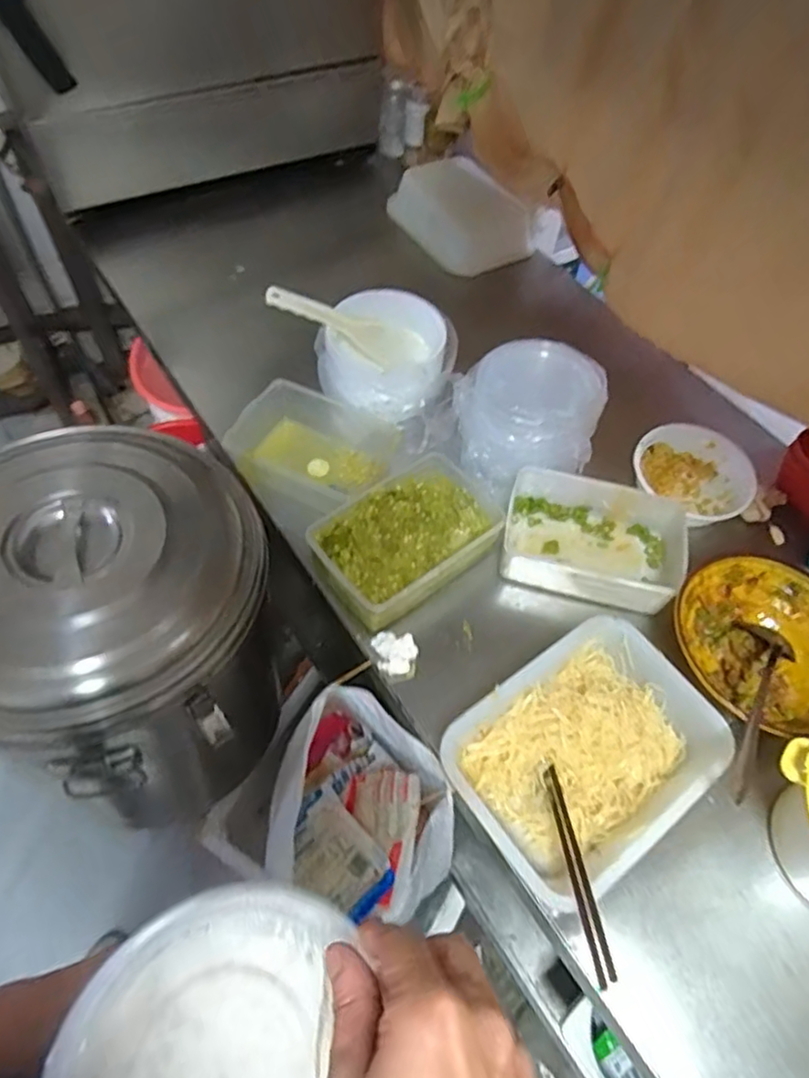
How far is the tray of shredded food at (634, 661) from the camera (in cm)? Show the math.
Endpoints: (497, 850), (682, 673)
True span ~ 27.6 cm
Span in the image = sqrt((682 - 497)**2 + (850 - 673)**2) = 256 px
Focal length ~ 640 px
Distance from the camera = focal length * true span / span in the image = 640 * 27.6 / 256 = 69.0 cm
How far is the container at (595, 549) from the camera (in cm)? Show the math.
Endpoints: (506, 521), (689, 563)
True span ~ 24.8 cm
Span in the image = sqrt((689 - 506)**2 + (563 - 521)**2) = 188 px
Distance from the camera = focal length * true span / span in the image = 640 * 24.8 / 188 = 84.4 cm
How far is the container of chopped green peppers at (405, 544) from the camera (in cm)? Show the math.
Endpoints: (342, 601), (490, 500)
True span ~ 23.0 cm
Span in the image = sqrt((490 - 342)**2 + (601 - 500)**2) = 179 px
Distance from the camera = focal length * true span / span in the image = 640 * 23.0 / 179 = 82.2 cm
